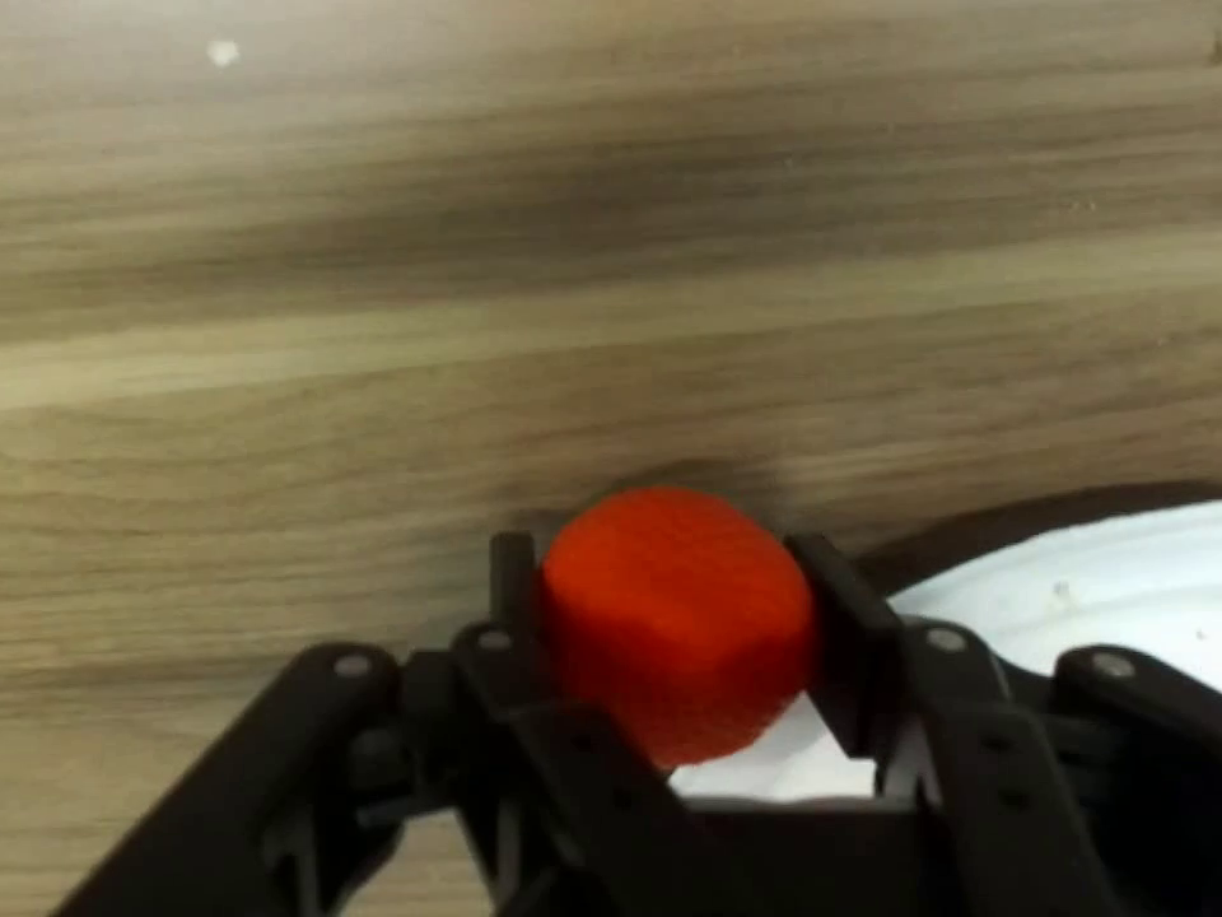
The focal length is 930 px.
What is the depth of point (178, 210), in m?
0.158
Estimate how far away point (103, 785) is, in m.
0.215
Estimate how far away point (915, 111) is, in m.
0.147
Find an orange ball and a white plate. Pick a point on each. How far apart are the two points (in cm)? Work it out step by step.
Orange ball: pixel (672, 583), depth ≈ 14.2 cm
White plate: pixel (1176, 581), depth ≈ 16.0 cm
Gap in the image plane ≈ 8.9 cm
Depth gap = 16.0 - 14.2 = 1.8 cm
Distance = √(gap in the image plane² + depth gap²) = √(8.9² + 1.8²) = 9.1 cm
